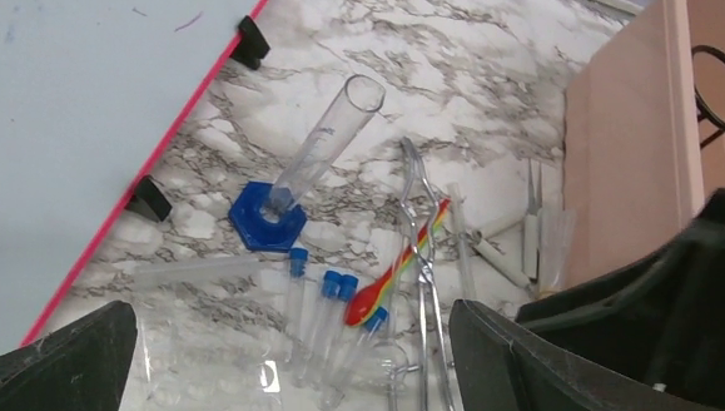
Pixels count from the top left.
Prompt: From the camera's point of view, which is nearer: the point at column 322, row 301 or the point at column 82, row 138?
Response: The point at column 82, row 138.

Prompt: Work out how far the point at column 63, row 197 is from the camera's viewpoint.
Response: 28.9 cm.

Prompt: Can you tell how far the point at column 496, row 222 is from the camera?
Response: 47.6 cm.

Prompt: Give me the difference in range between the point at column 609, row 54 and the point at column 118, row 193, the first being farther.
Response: 19.8 cm.

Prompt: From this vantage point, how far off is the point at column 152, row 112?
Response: 33.9 cm.

